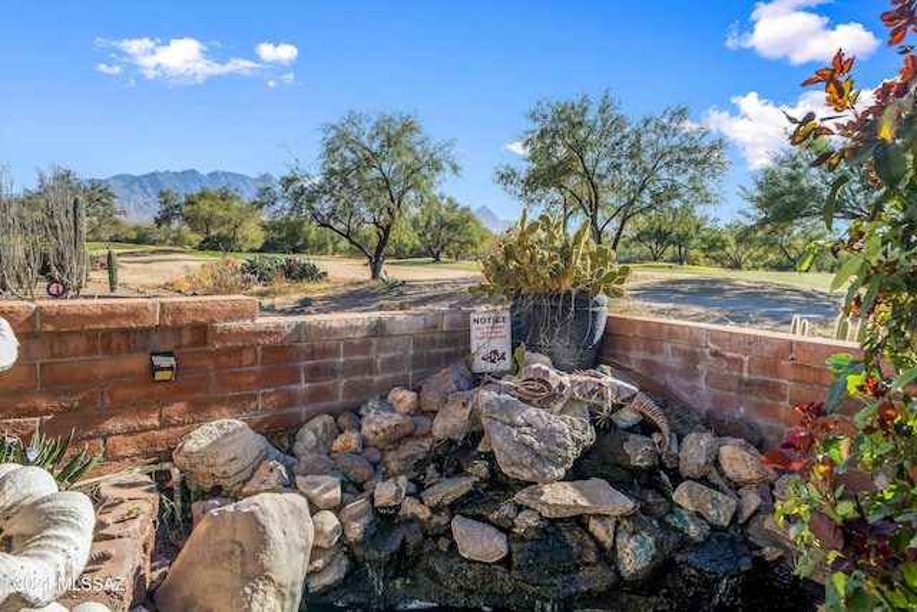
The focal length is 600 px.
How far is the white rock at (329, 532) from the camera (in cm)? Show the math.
Edge pixels: (327, 509), (327, 549)
Actual size ≈ 16.5 cm
Size in the image = 549 − 509 = 40 px
Distance = focal length × actual size ÷ size in the image = 600 × 16.5 ÷ 40 = 247.5 cm
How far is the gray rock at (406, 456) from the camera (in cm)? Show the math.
Edge pixels: (386, 474), (434, 439)
Actual size ≈ 29.3 cm
Size in the image = √((434 − 386)² + (474 − 439)²) = 59 px
Distance = focal length × actual size ÷ size in the image = 600 × 29.3 ÷ 59 = 298.0 cm
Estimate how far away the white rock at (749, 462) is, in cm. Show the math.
Edge pixels: (720, 440), (774, 482)
Actual size ≈ 31.4 cm
Size in the image = √((774 − 720)² + (482 − 440)²) = 68 px
Distance = focal length × actual size ÷ size in the image = 600 × 31.4 ÷ 68 = 277.1 cm
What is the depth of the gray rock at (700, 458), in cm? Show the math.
Edge pixels: (697, 431), (697, 479)
Actual size ≈ 22.4 cm
Size in the image = 479 − 431 = 48 px
Distance = focal length × actual size ÷ size in the image = 600 × 22.4 ÷ 48 = 280.0 cm
